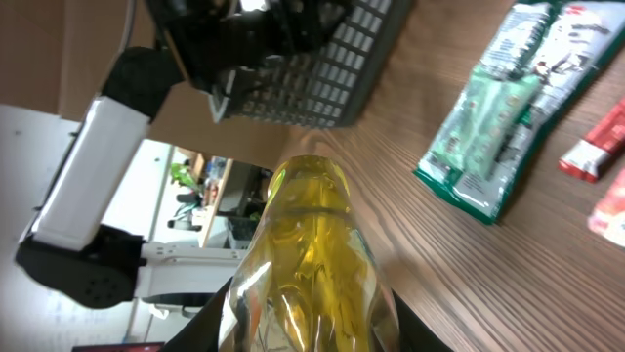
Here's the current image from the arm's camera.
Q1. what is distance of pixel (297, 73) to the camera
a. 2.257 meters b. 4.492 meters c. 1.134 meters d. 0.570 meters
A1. d.

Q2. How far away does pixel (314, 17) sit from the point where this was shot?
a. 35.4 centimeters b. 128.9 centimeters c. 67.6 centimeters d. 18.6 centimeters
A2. a.

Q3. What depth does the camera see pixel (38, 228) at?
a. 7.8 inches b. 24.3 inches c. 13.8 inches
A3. c.

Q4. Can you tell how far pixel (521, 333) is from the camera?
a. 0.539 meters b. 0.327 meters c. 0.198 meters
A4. b.

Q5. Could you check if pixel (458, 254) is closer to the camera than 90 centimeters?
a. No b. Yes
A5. b.

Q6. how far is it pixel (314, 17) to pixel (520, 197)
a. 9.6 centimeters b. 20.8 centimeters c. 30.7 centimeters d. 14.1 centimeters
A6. c.

